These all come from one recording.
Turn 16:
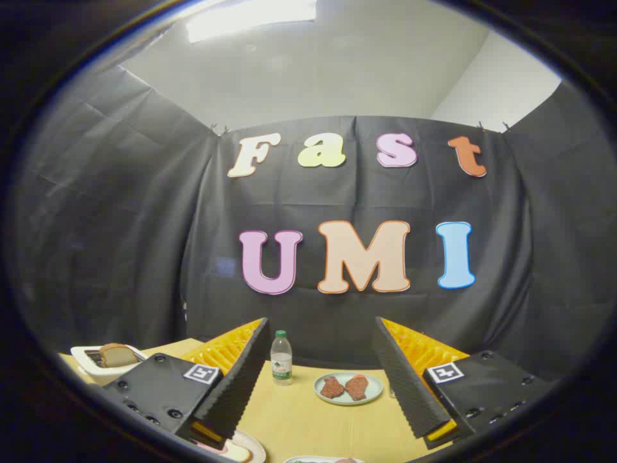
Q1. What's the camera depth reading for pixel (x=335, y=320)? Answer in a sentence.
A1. From where the picture was taken, pixel (x=335, y=320) is about 71.3 cm away.

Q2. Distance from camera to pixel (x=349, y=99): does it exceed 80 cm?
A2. yes

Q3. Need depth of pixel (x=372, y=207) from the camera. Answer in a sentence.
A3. Seen from the camera, pixel (x=372, y=207) lies at a depth of 78.8 cm.

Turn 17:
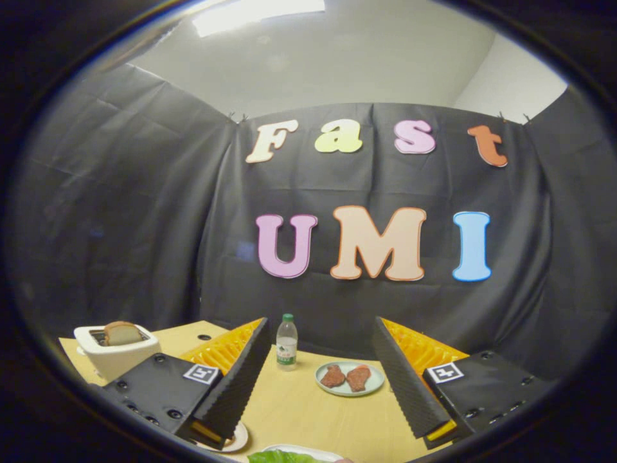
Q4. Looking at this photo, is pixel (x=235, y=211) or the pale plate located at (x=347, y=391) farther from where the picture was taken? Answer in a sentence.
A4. Seen from the camera, of pixel (x=235, y=211) and the pale plate located at (x=347, y=391) the further one is pixel (x=235, y=211).

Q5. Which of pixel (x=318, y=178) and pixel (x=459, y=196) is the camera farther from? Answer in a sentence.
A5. Checking pixel (x=318, y=178) against pixel (x=459, y=196), the farther from the camera turns out to be pixel (x=318, y=178).

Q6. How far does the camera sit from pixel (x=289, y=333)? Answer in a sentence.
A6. From the viewpoint of this photo, pixel (x=289, y=333) is 52.9 cm away.

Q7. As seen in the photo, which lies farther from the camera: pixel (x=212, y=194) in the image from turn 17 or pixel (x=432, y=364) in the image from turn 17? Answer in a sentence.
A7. For pixel (x=212, y=194) in the image from turn 17 versus pixel (x=432, y=364) in the image from turn 17, the deeper object is pixel (x=212, y=194) in the image from turn 17.

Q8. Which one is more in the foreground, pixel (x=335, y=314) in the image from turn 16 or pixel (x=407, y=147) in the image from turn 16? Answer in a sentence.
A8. Of pixel (x=407, y=147) in the image from turn 16 and pixel (x=335, y=314) in the image from turn 16, the one nearer the lens is pixel (x=335, y=314) in the image from turn 16.

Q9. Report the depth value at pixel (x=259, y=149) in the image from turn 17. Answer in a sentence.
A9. Pixel (x=259, y=149) in the image from turn 17 has a depth from the camera of 101.3 cm.

